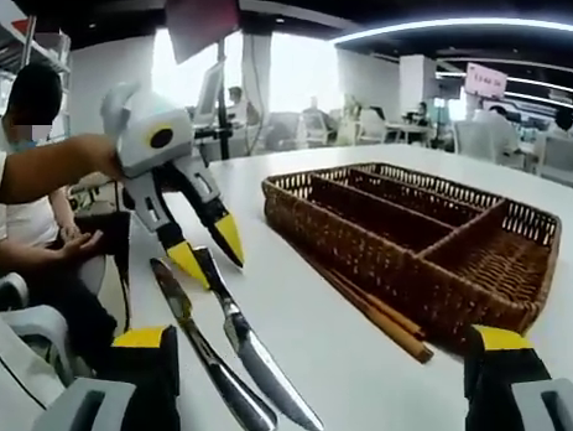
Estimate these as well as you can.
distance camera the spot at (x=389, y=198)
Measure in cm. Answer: 38 cm
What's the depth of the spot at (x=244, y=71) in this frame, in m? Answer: 3.81 m
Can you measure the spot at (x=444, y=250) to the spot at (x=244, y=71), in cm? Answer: 442 cm
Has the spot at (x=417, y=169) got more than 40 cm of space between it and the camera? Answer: yes
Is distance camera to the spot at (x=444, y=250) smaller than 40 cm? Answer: yes
